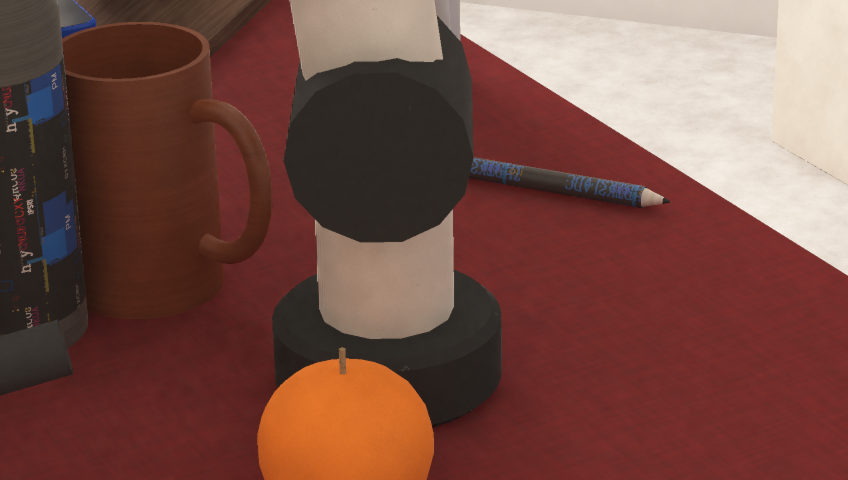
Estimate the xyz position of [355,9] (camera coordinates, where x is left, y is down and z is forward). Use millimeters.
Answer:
(26, -88, 883)

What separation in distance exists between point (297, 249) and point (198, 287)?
7.0cm

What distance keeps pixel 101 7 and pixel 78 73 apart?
0.33 meters

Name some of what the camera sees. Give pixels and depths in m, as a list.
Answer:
- pen [564,183]: 1.141 m

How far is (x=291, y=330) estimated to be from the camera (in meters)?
0.95

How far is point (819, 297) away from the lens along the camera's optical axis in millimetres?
1046

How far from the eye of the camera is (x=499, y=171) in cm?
115.4

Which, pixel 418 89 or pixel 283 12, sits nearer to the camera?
pixel 418 89

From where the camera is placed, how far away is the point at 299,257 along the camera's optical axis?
1.09m

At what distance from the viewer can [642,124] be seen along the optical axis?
3.50m

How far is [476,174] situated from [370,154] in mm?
267

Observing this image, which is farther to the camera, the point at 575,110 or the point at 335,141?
the point at 575,110

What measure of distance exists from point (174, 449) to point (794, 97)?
2509 millimetres

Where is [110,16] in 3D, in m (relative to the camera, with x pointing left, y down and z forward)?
(0.183, -0.130, 1.354)

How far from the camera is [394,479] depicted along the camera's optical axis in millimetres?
855

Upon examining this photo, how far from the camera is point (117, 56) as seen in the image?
105.4cm

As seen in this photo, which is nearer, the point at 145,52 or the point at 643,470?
the point at 643,470

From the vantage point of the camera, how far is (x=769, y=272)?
1.07 metres
